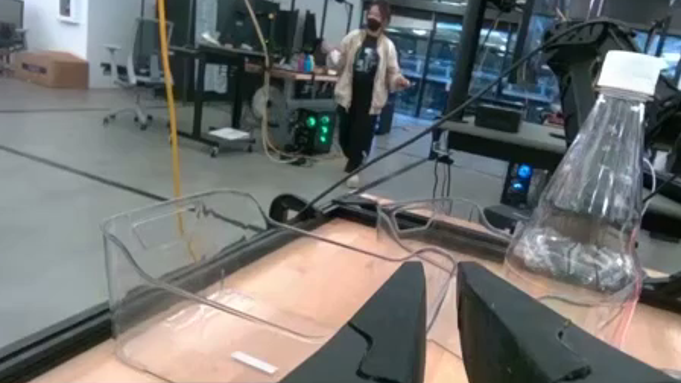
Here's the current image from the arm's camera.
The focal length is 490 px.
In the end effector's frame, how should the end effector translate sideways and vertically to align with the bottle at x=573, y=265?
right by 0.093 m and down by 0.080 m
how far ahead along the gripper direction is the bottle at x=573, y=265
0.154 m
